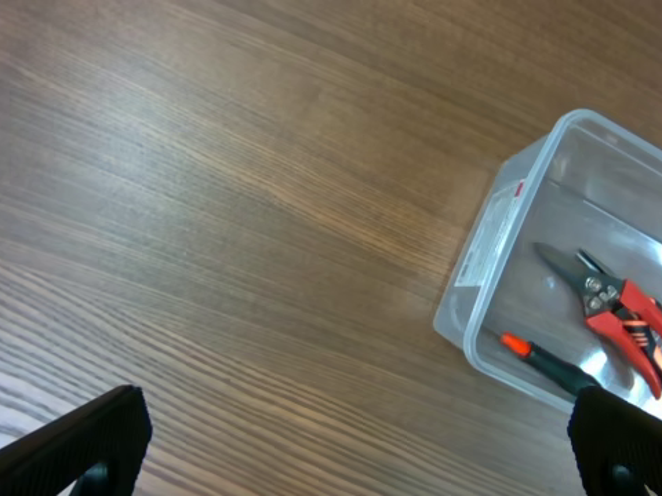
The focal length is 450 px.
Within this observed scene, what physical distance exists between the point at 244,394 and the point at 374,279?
134 mm

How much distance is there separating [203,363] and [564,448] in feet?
1.026

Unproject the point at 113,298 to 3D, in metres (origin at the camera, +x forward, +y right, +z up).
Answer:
(0.340, -0.159, -0.037)

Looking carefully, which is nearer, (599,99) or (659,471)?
(659,471)

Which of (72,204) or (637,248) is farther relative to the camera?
(637,248)

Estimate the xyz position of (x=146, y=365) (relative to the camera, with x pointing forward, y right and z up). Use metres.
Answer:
(0.340, -0.136, -0.087)

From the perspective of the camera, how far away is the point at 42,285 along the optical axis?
1.099ft

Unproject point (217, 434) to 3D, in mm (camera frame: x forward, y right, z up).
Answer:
(343, -85, -141)

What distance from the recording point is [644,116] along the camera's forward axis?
392mm

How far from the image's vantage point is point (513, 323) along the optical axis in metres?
0.370

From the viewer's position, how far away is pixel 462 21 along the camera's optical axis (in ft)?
1.237

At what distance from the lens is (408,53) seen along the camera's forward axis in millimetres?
371

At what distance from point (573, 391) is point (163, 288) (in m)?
0.338

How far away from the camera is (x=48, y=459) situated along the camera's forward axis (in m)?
0.070

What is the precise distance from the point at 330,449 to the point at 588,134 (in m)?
0.300

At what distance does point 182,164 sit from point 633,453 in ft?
1.104

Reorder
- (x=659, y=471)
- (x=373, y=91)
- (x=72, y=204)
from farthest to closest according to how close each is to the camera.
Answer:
(x=373, y=91), (x=72, y=204), (x=659, y=471)

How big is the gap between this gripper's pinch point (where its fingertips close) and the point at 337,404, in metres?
0.273

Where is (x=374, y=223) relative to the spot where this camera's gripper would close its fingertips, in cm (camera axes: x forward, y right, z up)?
(26.7, 3.0, 5.4)

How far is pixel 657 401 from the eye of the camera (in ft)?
1.251

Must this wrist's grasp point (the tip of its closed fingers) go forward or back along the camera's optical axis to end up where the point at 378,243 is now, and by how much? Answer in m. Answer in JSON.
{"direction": "forward", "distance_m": 0.267}

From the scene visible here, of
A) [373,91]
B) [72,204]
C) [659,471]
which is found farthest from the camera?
[373,91]

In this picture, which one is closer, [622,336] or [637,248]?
[622,336]

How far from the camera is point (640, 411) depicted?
75 millimetres

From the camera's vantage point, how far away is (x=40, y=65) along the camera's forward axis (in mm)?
341

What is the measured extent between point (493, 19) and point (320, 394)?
0.349 meters

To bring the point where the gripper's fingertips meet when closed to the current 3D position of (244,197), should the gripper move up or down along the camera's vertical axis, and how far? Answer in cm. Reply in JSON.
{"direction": "up", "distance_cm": 7.3}
